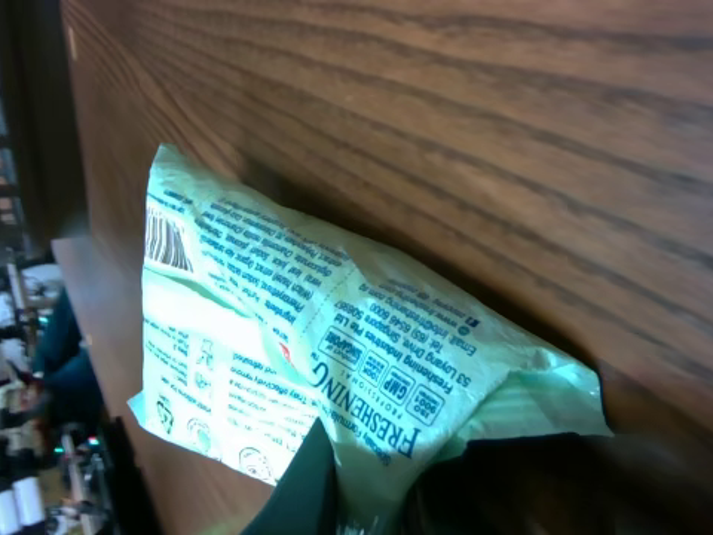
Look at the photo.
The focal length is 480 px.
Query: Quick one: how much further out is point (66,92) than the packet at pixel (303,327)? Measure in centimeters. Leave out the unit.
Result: 28.6
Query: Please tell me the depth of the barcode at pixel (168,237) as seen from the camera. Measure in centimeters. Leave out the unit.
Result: 12.0
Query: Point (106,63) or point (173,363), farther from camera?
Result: point (106,63)
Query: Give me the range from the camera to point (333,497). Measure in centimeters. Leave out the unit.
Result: 6.8
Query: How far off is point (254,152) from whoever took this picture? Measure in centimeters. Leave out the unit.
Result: 14.6
